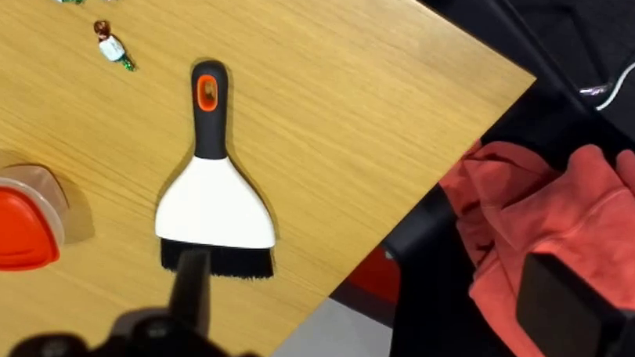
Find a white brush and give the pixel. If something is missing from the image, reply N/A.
(214, 203)

